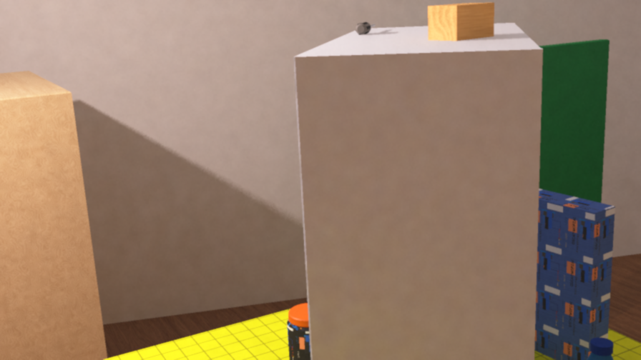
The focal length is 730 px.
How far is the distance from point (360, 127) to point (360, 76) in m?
0.056

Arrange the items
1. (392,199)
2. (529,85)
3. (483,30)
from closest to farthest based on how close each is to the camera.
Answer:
(529,85) → (392,199) → (483,30)

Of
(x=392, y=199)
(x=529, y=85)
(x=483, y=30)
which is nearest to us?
(x=529, y=85)

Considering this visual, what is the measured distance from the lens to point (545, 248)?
4.189 ft

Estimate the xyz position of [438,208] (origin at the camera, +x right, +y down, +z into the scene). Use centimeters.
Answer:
(13.3, 3.2, 82.1)

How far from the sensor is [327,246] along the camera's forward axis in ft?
2.819

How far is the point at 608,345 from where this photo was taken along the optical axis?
3.309 ft

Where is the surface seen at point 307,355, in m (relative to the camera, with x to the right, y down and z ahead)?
(-0.022, 0.303, 1.261)

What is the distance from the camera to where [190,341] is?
144.4 centimetres

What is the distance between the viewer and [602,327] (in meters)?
1.255

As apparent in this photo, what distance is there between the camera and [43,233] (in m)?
2.058

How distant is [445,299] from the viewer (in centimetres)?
84.8

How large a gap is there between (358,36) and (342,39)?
0.169 ft

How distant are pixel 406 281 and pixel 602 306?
554mm

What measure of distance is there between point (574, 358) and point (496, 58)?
2.344ft

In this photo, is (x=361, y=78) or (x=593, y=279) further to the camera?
(x=593, y=279)

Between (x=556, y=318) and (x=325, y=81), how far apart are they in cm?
72.1

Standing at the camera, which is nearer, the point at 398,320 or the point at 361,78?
the point at 361,78

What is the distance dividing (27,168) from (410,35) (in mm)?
1335

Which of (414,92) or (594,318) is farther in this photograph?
(594,318)

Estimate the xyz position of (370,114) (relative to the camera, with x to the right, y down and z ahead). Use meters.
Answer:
(0.055, -0.072, 0.809)

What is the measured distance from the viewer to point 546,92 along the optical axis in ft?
9.093

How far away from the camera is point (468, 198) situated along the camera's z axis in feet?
2.663
